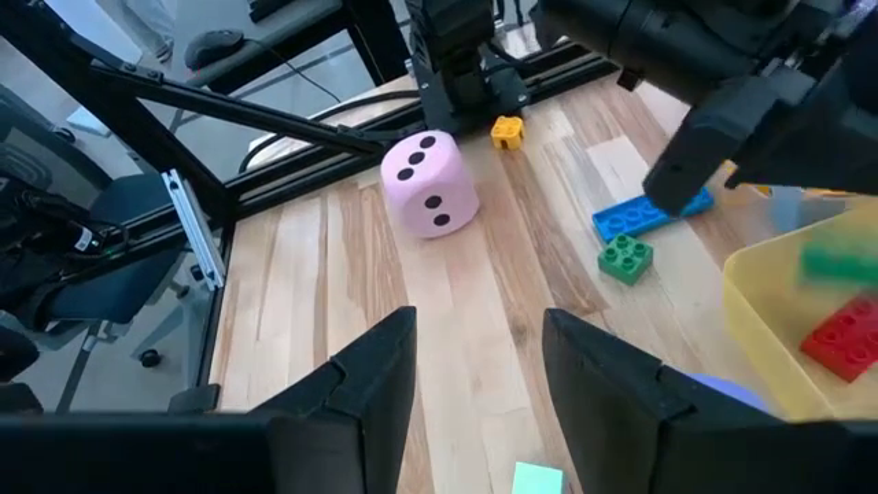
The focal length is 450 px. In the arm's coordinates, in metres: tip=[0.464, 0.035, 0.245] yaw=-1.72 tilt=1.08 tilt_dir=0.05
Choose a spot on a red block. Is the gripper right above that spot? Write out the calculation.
Red block: pixel (848, 331)
Spot straight below the gripper: below the image
Error right in the image ≈ 0.182 m
Error up in the image ≈ 0.085 m
Image right, in the arm's axes = (cos(yaw), sin(yaw)) = (cos(-1.72), sin(-1.72)) = (-0.149, -0.989)
Image up, in the arm's axes = (-sin(yaw), cos(yaw)) = (0.989, -0.149)
Move = error right · image right + error up · image up = 0.182 · (-0.149, -0.989) + 0.085 · (0.989, -0.149) = (0.057, -0.193) m
Target = tip + move = (0.464, 0.035) + (0.057, -0.193) = (0.521, -0.158) m
Length of the move = √(0.057² + (-0.193)²) = 0.201 m
Lined up (within 0.02 m)? 0.201 ≥ 0.02, so no
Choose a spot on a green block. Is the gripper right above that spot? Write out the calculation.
Green block: pixel (624, 258)
Spot straight below the gripper: below the image
Error right in the image ≈ 0.066 m
Error up in the image ≈ 0.171 m
Image right, in the arm's axes = (cos(yaw), sin(yaw)) = (cos(-1.72), sin(-1.72)) = (-0.149, -0.989)
Image up, in the arm's axes = (-sin(yaw), cos(yaw)) = (0.989, -0.149)
Move = error right · image right + error up · image up = 0.066 · (-0.149, -0.989) + 0.171 · (0.989, -0.149) = (0.159, -0.091) m
Target = tip + move = (0.464, 0.035) + (0.159, -0.091) = (0.623, -0.056) m
Length of the move = √(0.159² + (-0.091)²) = 0.183 m
Lined up (within 0.02 m)? 0.183 ≥ 0.02, so no
